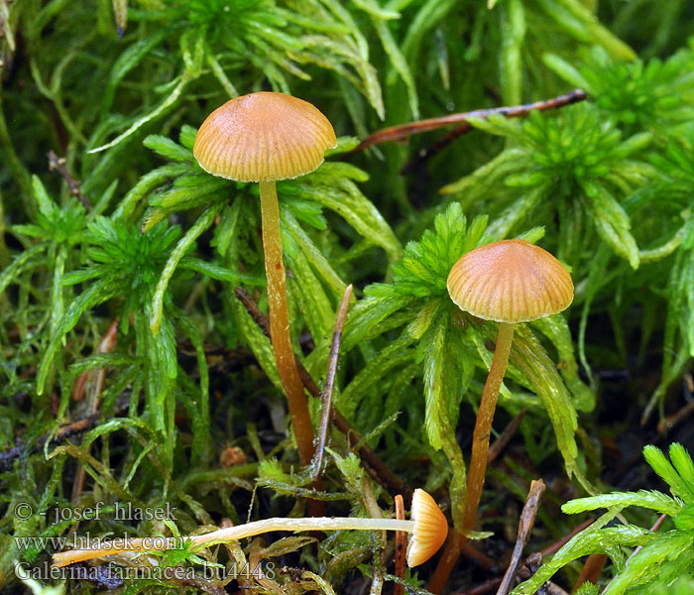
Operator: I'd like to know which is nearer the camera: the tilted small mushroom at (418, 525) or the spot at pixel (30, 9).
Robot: the tilted small mushroom at (418, 525)
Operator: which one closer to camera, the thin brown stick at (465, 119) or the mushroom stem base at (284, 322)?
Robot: the mushroom stem base
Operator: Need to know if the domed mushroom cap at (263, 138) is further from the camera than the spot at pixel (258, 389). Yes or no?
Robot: no
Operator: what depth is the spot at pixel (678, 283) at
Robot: around 120 millimeters
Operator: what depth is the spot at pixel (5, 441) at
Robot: around 112 millimeters
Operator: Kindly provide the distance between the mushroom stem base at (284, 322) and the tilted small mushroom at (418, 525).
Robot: around 24 millimeters
